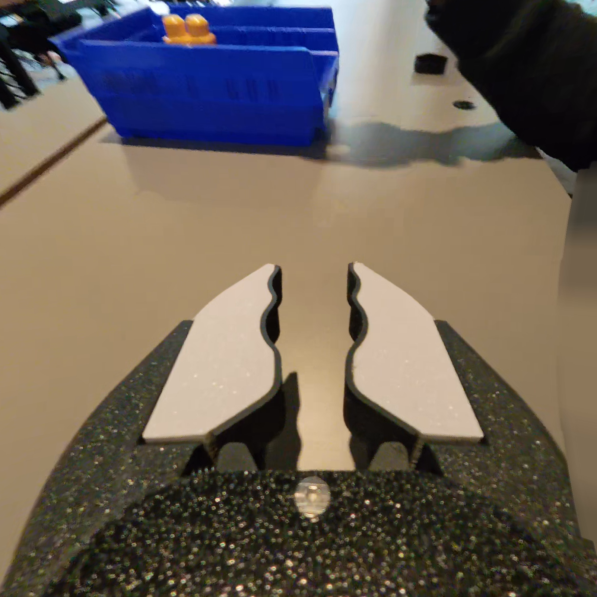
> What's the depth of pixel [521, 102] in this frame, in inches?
11.7 inches
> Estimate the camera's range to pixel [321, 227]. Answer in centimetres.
28.4 centimetres
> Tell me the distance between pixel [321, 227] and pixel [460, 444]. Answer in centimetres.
24.4 centimetres
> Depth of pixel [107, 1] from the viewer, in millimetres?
2067 millimetres
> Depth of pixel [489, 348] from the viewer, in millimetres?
197 millimetres
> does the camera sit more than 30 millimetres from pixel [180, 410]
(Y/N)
Y
